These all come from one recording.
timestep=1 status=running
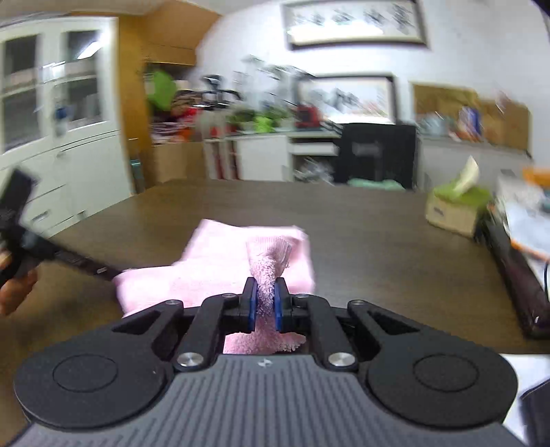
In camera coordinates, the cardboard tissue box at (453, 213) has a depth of 0.346 m.
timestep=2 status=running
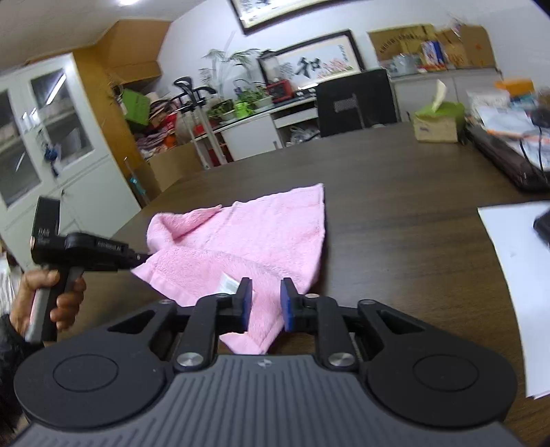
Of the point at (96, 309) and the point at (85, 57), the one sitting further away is the point at (85, 57).
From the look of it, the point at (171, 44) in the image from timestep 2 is 2.060 m from the camera.
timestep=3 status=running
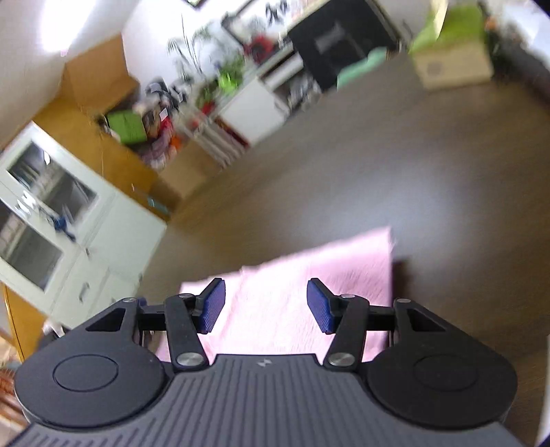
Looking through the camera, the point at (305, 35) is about 0.835 m away.
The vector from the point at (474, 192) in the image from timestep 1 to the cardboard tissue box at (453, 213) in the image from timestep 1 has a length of 0.089 m.
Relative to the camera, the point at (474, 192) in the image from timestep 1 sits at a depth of 0.360 m.
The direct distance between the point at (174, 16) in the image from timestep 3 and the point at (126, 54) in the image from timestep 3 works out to 0.712 m.
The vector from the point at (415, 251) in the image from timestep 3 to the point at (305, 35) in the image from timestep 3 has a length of 1.055 m.
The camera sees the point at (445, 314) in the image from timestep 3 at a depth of 0.110 m.
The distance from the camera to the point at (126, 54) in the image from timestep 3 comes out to 1.844 m.
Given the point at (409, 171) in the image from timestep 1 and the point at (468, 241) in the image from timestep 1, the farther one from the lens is the point at (409, 171) in the image from timestep 1.
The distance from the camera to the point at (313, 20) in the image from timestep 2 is 1.627 m.
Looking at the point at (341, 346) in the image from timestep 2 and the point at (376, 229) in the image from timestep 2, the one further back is the point at (376, 229) in the image from timestep 2.
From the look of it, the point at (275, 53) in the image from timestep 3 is 1.320 m from the camera.
